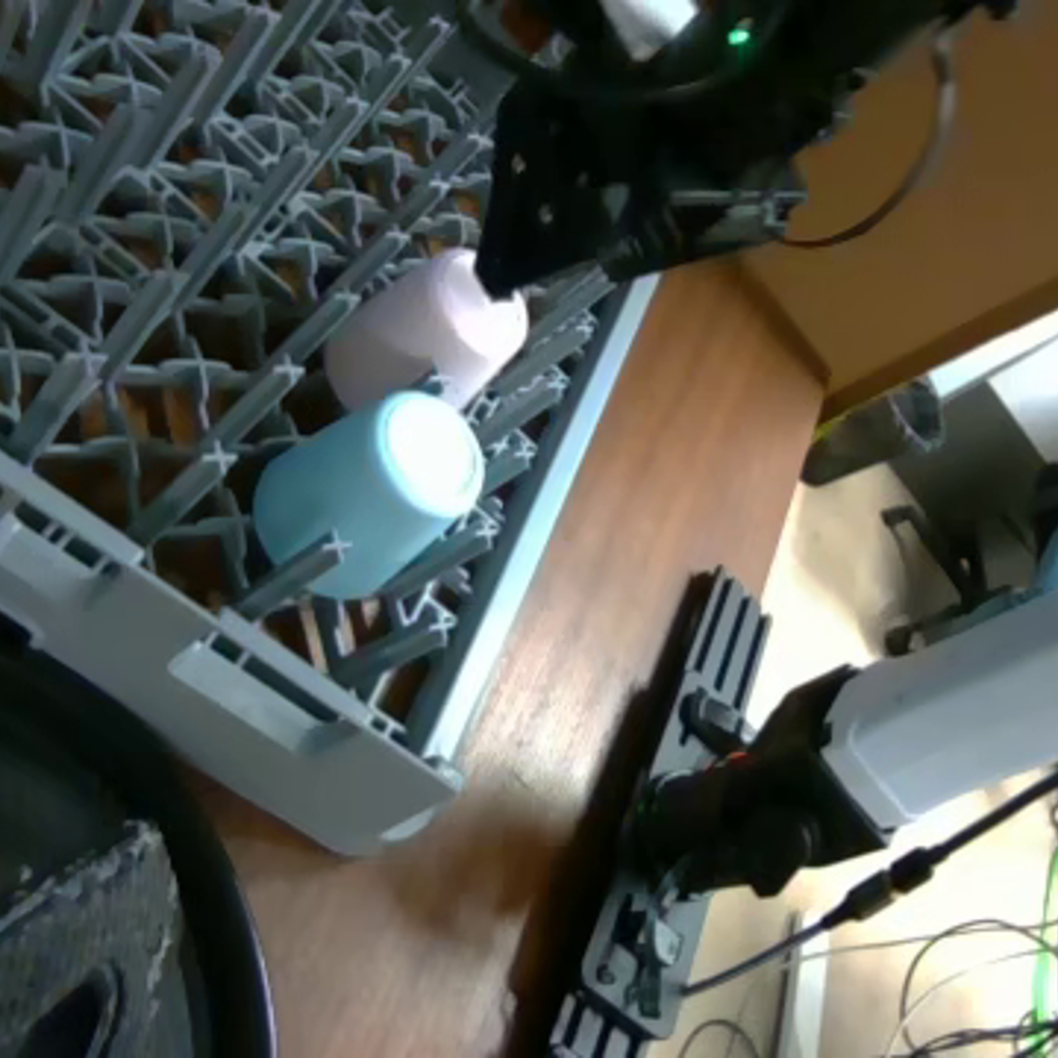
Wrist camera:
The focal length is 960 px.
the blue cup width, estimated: 63 millimetres.
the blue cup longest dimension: 99 millimetres.
